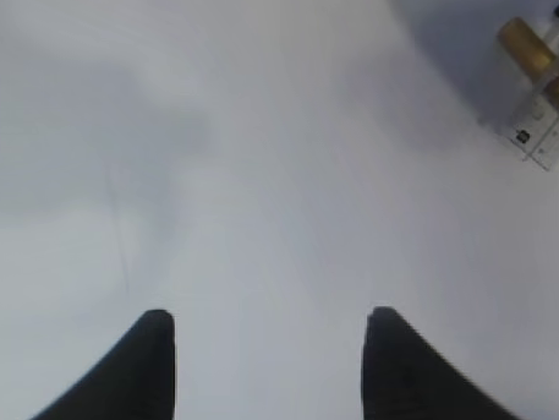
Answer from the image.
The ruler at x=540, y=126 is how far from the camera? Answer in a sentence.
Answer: I'd say 27.7 cm.
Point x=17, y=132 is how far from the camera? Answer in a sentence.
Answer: I'd say 25.2 cm.
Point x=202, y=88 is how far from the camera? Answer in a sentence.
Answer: I'd say 25.9 cm.
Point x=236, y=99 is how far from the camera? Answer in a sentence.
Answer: I'd say 26.1 cm.
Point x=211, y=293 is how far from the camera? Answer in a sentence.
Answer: I'd say 26.7 cm.
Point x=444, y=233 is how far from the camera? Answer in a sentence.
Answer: I'd say 27.6 cm.
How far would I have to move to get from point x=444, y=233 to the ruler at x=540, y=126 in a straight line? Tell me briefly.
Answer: ~6.4 cm
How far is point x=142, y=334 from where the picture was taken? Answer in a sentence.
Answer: That's 10.4 cm.
